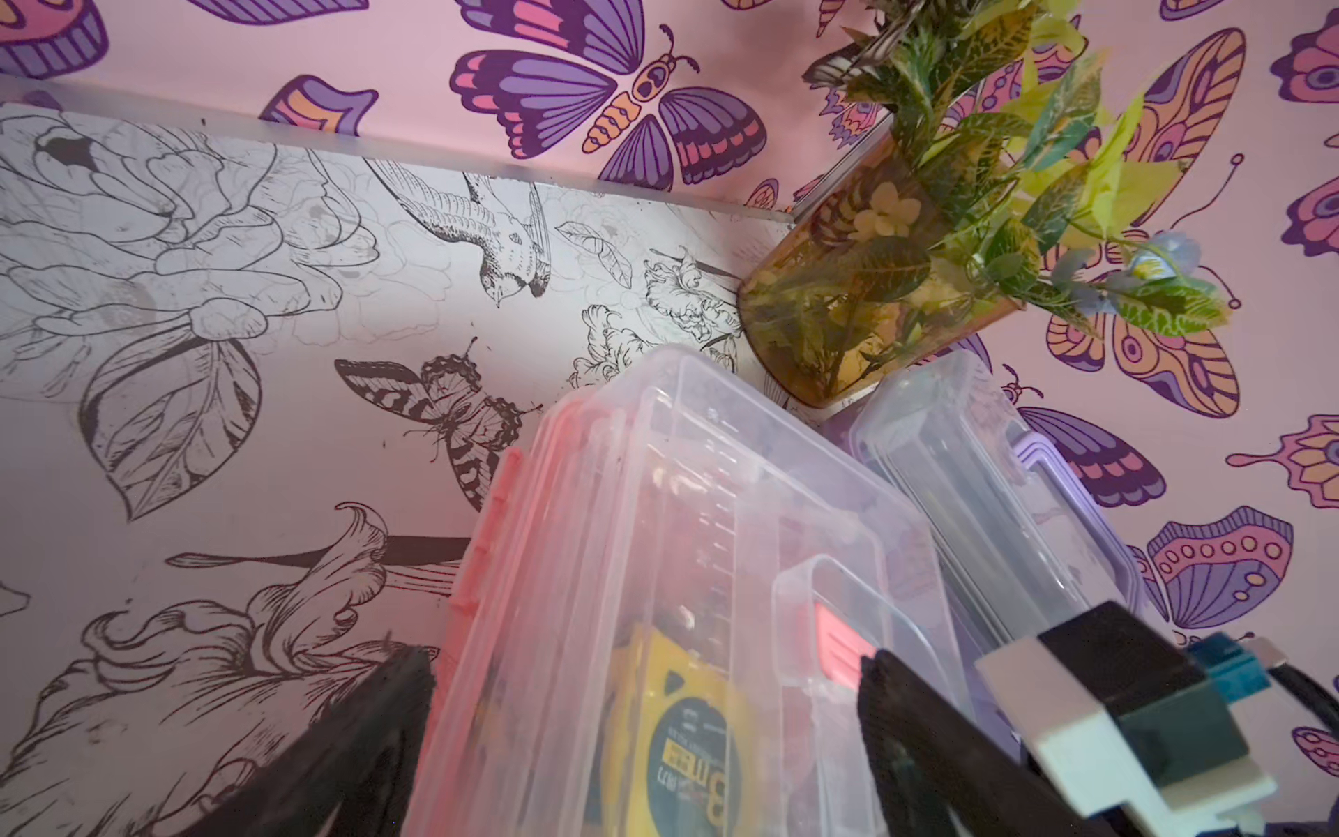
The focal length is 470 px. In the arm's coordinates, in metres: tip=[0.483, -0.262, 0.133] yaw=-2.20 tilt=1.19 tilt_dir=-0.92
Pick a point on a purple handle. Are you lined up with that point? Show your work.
Purple handle: pixel (1034, 448)
Spot straight below the gripper: (463, 718)
Gap right in the image ≈ 0.308 m
Gap up in the image ≈ 0.150 m
Image right, in the arm's axes = (cos(yaw), sin(yaw)) = (cos(-2.20), sin(-2.20)) = (-0.589, -0.808)
Image up, in the arm's axes = (-sin(yaw), cos(yaw)) = (0.808, -0.589)
Move = gap right × image right + gap up × image up = 0.308 × (-0.589, -0.808) + 0.150 × (0.808, -0.589) = (-0.060, -0.337) m
Goal = tip + move = (0.483, -0.262) + (-0.060, -0.337) = (0.423, -0.599) m
Length of the move = √((-0.060)² + (-0.337)²) = 0.342 m
Lined up (within 0.02 m)? 0.342 ≥ 0.02, so no
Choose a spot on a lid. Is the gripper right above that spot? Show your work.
Lid: pixel (1029, 545)
Spot straight below the gripper: (463, 718)
Gap right in the image ≈ 0.272 m
Gap up in the image ≈ 0.085 m
Image right, in the arm's axes = (cos(yaw), sin(yaw)) = (cos(-2.20), sin(-2.20)) = (-0.589, -0.808)
Image up, in the arm's axes = (-sin(yaw), cos(yaw)) = (0.808, -0.589)
Move = gap right × image right + gap up × image up = 0.272 × (-0.589, -0.808) + 0.085 × (0.808, -0.589) = (-0.092, -0.270) m
Goal = tip + move = (0.483, -0.262) + (-0.092, -0.270) = (0.391, -0.532) m
Length of the move = √((-0.092)² + (-0.270)²) = 0.285 m
Lined up (within 0.02 m)? 0.285 ≥ 0.02, so no
